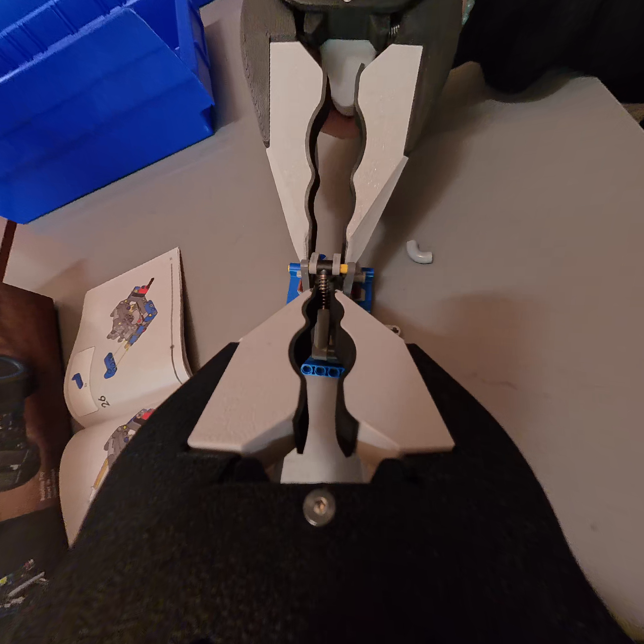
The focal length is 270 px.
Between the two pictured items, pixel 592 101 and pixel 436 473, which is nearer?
pixel 436 473

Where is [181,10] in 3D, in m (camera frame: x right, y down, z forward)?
(-0.143, -0.317, 0.275)

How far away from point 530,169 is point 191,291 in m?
0.271

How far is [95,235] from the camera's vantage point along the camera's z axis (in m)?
0.285

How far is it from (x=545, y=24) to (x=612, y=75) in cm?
7.2

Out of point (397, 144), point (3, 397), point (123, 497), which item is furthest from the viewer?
point (3, 397)

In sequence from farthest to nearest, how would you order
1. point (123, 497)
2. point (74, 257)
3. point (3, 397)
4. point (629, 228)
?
point (74, 257)
point (3, 397)
point (629, 228)
point (123, 497)

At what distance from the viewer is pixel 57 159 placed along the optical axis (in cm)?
26.6

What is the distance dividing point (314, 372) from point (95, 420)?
183 millimetres

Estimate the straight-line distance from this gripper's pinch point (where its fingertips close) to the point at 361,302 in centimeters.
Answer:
4.0

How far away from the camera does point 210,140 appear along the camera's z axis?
0.284 m

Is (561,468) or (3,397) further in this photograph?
(3,397)

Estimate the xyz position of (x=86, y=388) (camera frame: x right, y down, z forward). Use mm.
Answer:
(-181, 51, 207)

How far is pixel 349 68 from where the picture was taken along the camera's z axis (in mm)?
137

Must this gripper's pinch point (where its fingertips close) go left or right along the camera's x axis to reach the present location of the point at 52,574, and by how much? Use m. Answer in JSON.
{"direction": "left", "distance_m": 0.167}

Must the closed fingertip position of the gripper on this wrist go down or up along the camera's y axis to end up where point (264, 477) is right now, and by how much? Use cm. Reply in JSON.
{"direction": "down", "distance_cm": 4.8}

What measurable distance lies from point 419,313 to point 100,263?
0.999 ft

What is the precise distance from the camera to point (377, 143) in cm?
12.5

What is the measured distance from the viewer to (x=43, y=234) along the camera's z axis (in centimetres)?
31.0

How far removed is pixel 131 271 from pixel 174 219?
0.210 ft

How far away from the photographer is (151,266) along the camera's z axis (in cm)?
24.9

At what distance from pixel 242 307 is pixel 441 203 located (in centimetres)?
16.7

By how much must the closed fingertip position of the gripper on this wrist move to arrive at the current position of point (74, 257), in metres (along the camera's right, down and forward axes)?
(-0.259, -0.053, 0.130)

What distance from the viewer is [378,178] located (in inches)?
5.08

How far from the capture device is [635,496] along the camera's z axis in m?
0.126

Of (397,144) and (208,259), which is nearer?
(397,144)

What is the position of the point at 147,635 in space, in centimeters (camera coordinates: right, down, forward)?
(-2.4, 4.3, 3.7)
